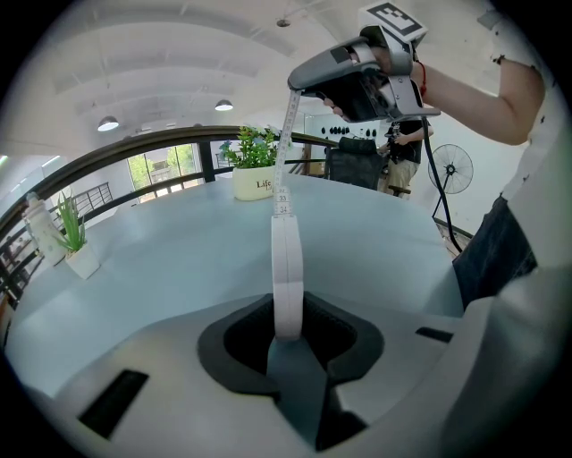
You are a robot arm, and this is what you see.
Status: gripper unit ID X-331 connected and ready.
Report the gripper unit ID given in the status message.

The gripper unit ID is X-331.

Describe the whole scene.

In a bright room with a pale ceiling and hanging lamps, a gripper in the foreground holds a white tape measure over a light blue-grey table while a person's arm holds a second gripper device at the end of the tape. Potted plants and a bottle stand along the table's far side, near a dark railing. Another person and a standing fan are in the background.

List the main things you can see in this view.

There is a table, a tape measure, two potted plants, a bottle, a hand-held gripper device, a standing fan, a dark chair, hanging lamps and parts of two people.

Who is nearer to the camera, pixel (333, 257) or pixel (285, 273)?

pixel (285, 273)

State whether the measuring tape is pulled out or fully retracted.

The tape is pulled out, stretching from its white case up to the other gripper.

